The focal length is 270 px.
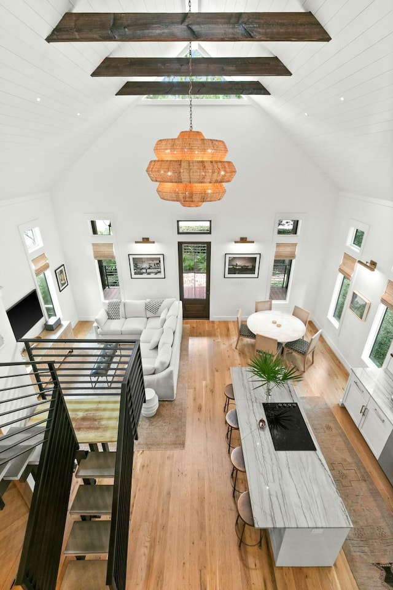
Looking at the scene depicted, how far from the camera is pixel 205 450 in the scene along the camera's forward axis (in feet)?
13.4

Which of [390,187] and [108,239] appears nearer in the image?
[390,187]

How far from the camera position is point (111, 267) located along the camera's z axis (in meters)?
7.11

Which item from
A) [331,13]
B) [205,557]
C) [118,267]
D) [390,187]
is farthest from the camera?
[118,267]

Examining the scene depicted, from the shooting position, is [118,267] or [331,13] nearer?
[331,13]

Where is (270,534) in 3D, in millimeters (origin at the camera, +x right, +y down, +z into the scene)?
(833, 2692, 3059)

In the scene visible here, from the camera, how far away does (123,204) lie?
20.6ft

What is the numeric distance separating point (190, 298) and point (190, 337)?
112cm

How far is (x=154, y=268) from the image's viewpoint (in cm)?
690

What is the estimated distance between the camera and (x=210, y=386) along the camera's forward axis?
5289mm

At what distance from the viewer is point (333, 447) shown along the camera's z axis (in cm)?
410

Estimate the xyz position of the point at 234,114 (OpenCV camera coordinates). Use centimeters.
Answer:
(78, -369, 555)

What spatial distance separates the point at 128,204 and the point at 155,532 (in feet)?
19.3

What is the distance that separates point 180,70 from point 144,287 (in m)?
4.53

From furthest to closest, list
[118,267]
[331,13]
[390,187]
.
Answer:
1. [118,267]
2. [390,187]
3. [331,13]

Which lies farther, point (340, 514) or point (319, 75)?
point (319, 75)

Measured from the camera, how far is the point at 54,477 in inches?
90.4

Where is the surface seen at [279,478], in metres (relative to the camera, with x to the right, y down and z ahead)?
(0.89, 1.97, 2.92)

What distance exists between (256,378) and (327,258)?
4036mm

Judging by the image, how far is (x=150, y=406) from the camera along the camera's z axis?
449 centimetres

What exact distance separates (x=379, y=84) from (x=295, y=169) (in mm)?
3594

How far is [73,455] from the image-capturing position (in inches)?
108

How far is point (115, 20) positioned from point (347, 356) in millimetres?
6328
